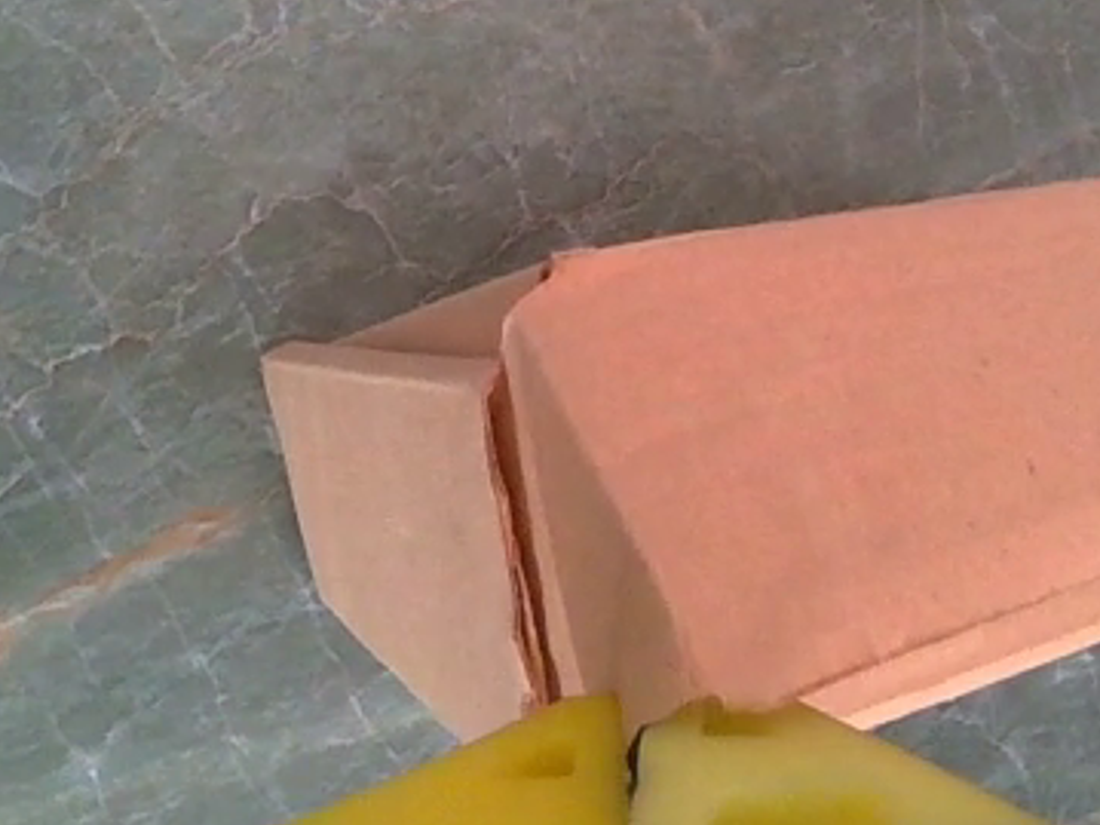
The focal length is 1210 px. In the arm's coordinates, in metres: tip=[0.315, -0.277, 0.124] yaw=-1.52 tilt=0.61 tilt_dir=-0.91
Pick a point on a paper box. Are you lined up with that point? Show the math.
Paper box: pixel (862, 464)
Going straight down, the gripper lands at: (488, 609)
Offset right in the picture ≈ 0.019 m
Offset up in the picture ≈ 0.019 m
Picture right, in the arm's axes = (cos(yaw), sin(yaw)) = (cos(-1.52), sin(-1.52)) = (0.051, -0.999)
Picture up, in the arm's axes = (-sin(yaw), cos(yaw)) = (0.999, 0.051)
Move = offset right × picture right + offset up × picture up = 0.019 × (0.051, -0.999) + 0.019 × (0.999, 0.051) = (0.020, -0.018) m
New position = tip + move = (0.315, -0.277) + (0.020, -0.018) = (0.335, -0.295) m
Length of the move = √(0.020² + (-0.018)²) = 0.027 m
Lined up (within 0.02 m)? 0.027 ≥ 0.02, so no
